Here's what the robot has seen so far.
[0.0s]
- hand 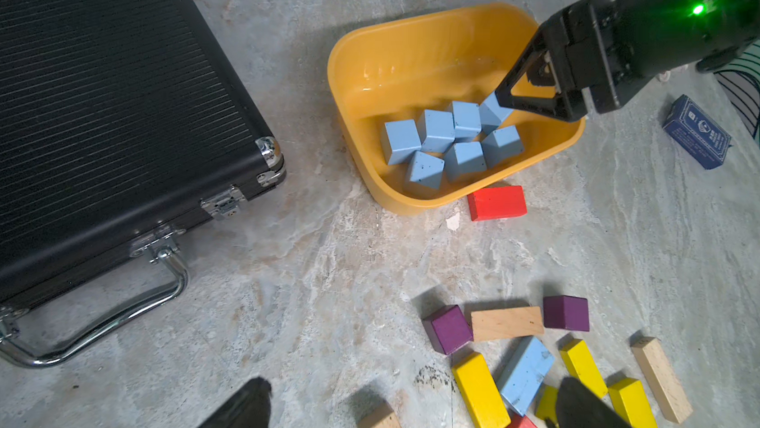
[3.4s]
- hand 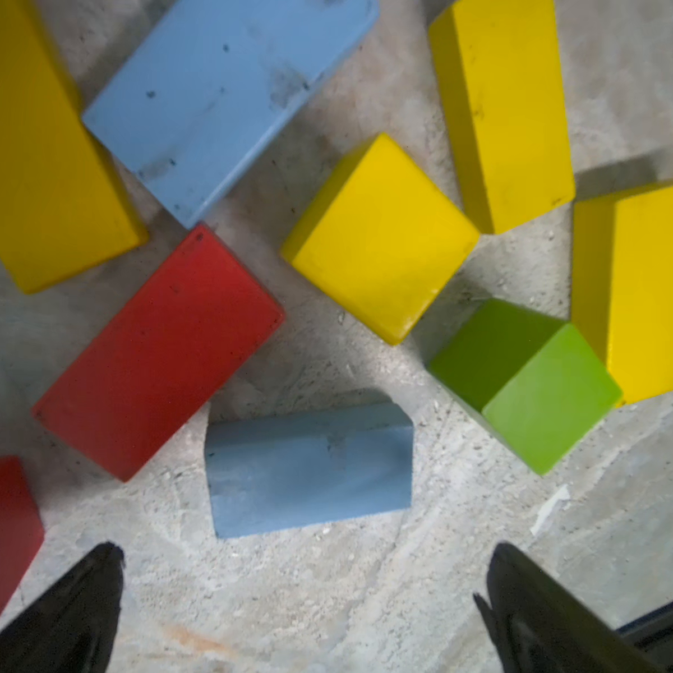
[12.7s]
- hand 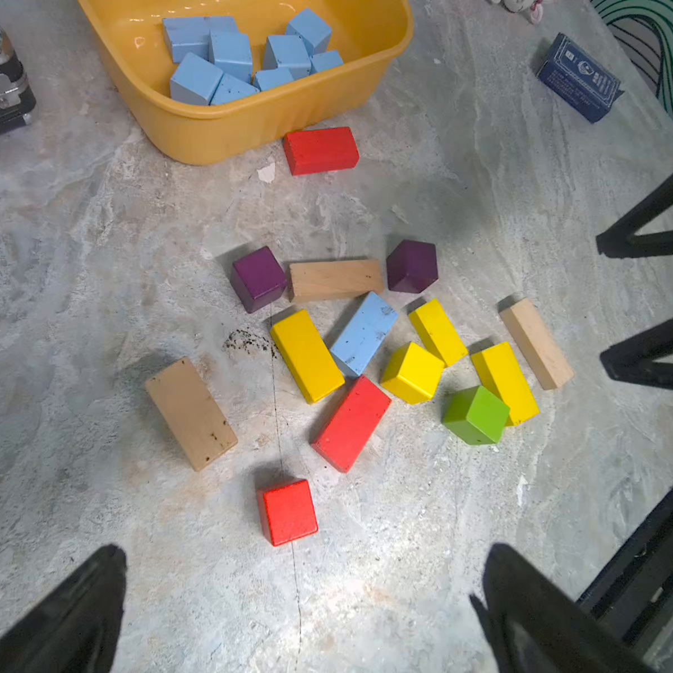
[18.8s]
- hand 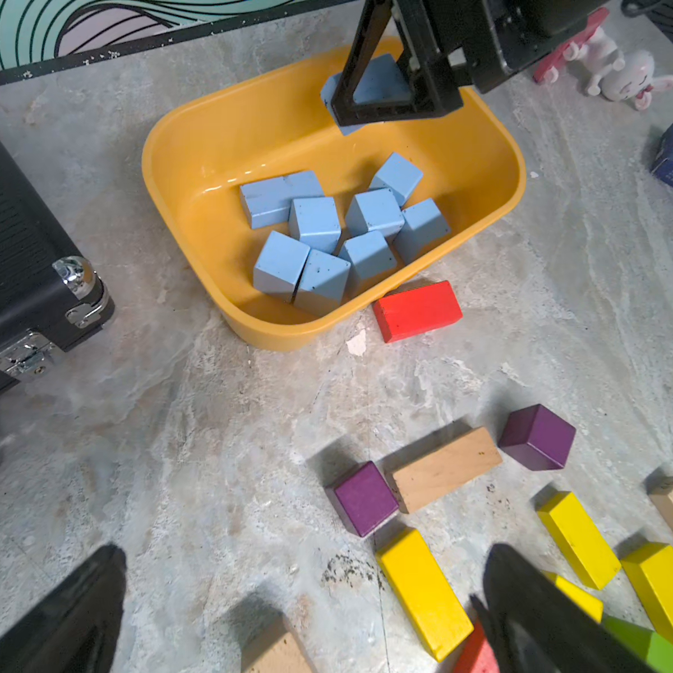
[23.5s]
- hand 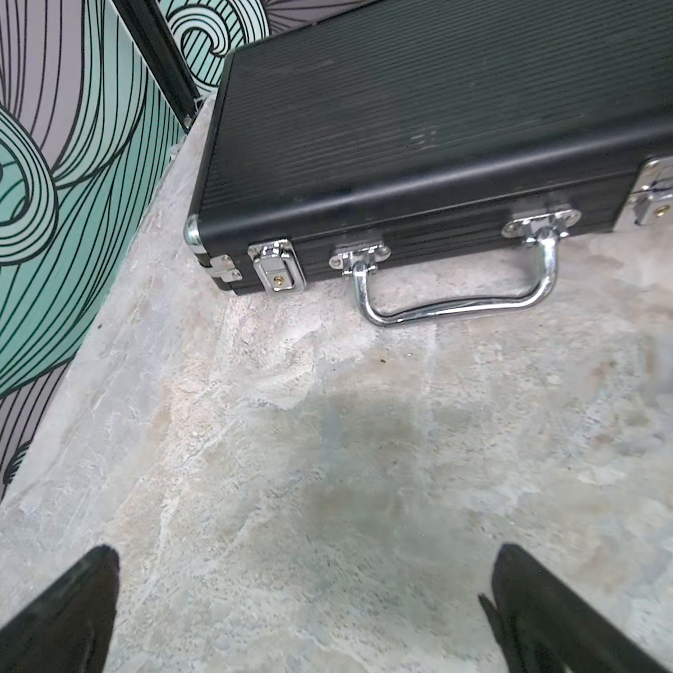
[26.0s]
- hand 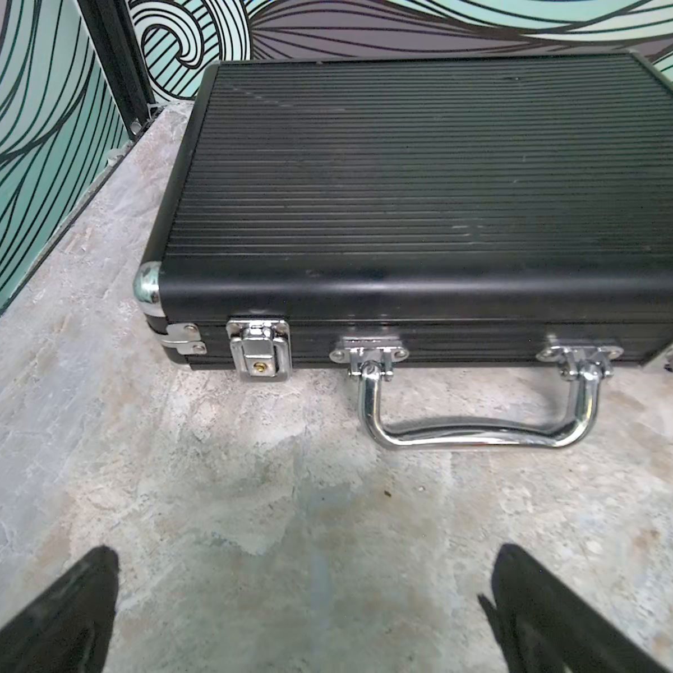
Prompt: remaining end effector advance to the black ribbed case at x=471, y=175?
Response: 13.8cm.

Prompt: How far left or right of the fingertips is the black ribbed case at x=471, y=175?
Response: 8.3cm to the right.

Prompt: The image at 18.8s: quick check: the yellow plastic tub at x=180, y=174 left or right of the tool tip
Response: Left.

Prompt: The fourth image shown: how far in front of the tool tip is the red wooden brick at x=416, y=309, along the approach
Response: 19.7cm.

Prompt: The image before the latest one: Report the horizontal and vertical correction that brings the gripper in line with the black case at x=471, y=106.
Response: 8.9cm to the right and 10.3cm up.

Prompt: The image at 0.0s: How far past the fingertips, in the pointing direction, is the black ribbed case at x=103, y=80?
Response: 16.1cm.

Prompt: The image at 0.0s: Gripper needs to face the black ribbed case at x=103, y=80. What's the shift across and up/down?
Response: 21.0cm to the left and 7.2cm up.

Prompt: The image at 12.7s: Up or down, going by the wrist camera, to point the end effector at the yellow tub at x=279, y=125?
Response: Up.

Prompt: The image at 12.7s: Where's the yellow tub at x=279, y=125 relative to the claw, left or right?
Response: Left.

